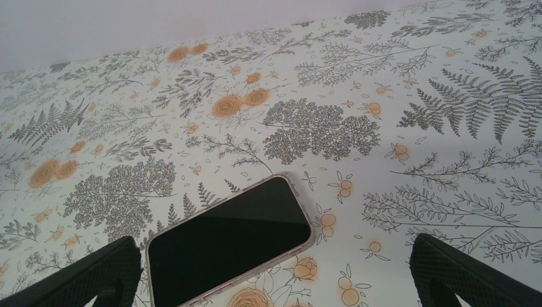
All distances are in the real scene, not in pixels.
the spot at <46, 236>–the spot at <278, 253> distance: 28.4 cm
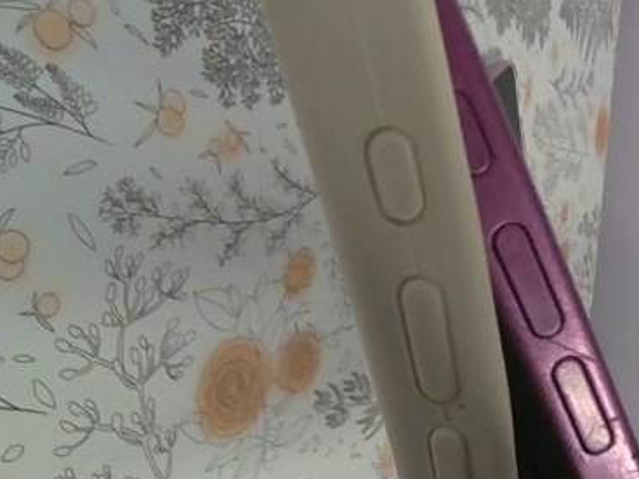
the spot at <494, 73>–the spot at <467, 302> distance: 40.9 cm
